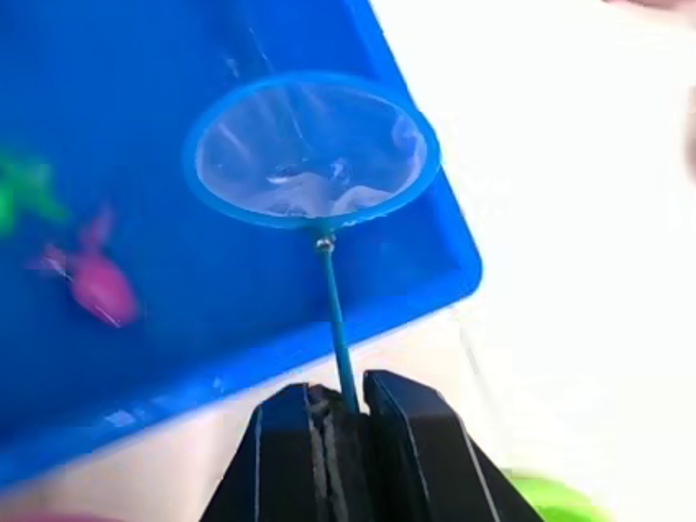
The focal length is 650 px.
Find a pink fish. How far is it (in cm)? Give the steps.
Position in the image: (102, 291)
Edges: (80, 249), (130, 320)
Apparent size = √((130 - 80)² + (320 - 249)²) = 87 px
Real size ≈ 3.0 cm
Distance = focal length × real size / apparent size = 650 × 3.0 / 87 = 22.4 cm
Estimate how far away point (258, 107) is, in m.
0.198
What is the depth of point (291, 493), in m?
0.065
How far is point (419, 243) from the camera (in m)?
0.233
